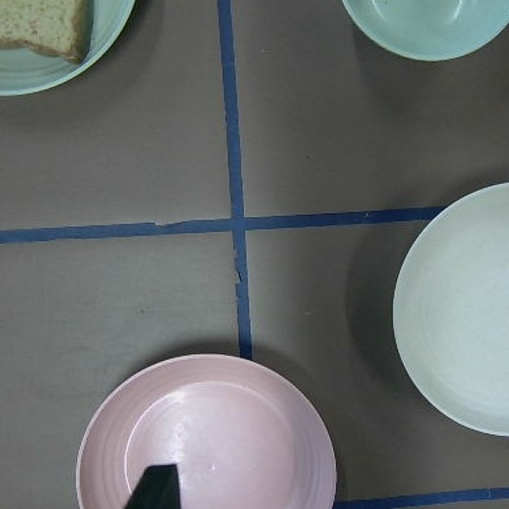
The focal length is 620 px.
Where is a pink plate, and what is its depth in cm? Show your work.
Position in the image: (243, 435)
Edge pixels: (77, 463), (335, 463)
Size in pixels = 335 - 77 = 258 px
Actual size ~ 20.7 cm
Depth = focal length * actual size / size in pixels = 620 * 20.7 / 258 = 49.7 cm
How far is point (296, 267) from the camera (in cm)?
49.7
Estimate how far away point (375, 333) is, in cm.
50.7
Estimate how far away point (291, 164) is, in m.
0.488
